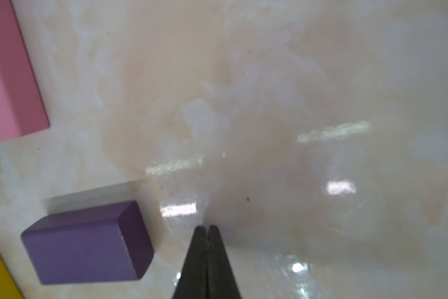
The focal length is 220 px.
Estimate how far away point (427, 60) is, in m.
0.069
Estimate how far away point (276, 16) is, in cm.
7.7
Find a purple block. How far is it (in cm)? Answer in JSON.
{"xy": [90, 245], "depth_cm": 9.6}
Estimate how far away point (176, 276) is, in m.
0.108
